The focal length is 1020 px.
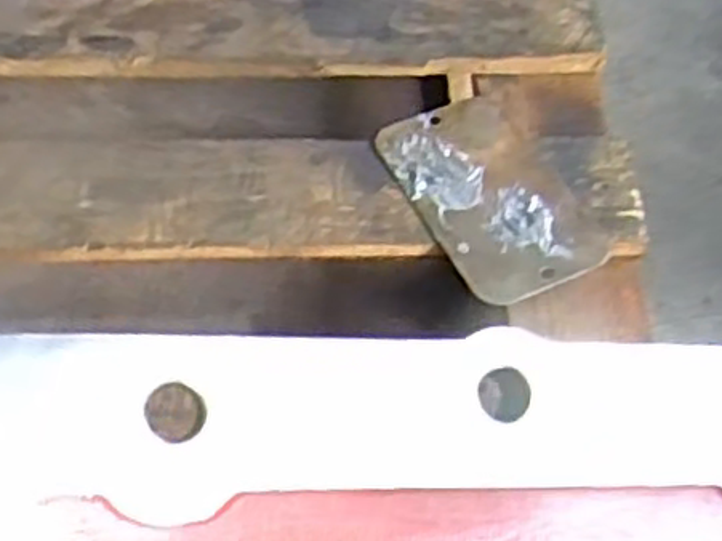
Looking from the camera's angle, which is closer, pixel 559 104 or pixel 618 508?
pixel 618 508

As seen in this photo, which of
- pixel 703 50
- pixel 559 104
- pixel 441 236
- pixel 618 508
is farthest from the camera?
pixel 703 50

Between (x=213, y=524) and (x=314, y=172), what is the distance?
14.79 inches

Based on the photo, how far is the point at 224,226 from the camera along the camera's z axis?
1.744 feet

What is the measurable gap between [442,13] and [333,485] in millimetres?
474

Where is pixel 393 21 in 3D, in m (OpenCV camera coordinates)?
(0.020, -0.152, 0.629)

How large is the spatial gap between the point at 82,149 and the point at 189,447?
406 mm

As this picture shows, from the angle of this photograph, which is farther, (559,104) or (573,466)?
(559,104)

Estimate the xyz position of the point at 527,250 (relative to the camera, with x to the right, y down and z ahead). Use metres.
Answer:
(0.084, -0.010, 0.516)

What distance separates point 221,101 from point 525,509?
1.911 feet

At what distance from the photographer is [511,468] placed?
0.668ft

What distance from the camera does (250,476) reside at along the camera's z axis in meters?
0.19

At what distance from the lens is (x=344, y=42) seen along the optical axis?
622 millimetres

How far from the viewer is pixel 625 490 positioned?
0.21 meters

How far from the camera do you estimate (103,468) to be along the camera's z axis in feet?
0.61

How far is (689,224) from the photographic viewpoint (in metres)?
0.69

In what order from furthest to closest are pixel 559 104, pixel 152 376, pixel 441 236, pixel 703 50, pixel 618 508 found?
pixel 703 50, pixel 559 104, pixel 441 236, pixel 618 508, pixel 152 376

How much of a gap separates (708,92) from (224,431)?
2.160 feet

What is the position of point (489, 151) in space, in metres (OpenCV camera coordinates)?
(0.070, -0.065, 0.557)

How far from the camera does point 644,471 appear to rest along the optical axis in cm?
21.2

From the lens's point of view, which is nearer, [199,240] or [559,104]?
[199,240]

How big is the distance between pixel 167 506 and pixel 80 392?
26 mm

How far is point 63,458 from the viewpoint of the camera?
0.602 feet
